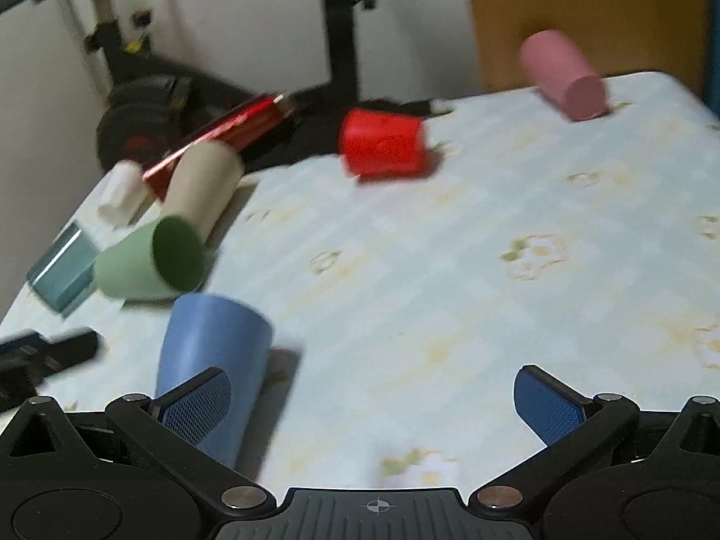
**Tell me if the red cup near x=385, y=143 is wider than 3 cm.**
yes

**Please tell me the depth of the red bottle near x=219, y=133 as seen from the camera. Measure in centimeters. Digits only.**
44.4

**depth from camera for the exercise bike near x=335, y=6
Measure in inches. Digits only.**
27.1

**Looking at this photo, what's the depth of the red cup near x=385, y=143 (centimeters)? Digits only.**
35.4

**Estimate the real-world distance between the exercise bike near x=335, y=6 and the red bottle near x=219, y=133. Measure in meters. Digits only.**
0.419

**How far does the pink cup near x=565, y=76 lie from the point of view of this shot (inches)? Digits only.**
14.0

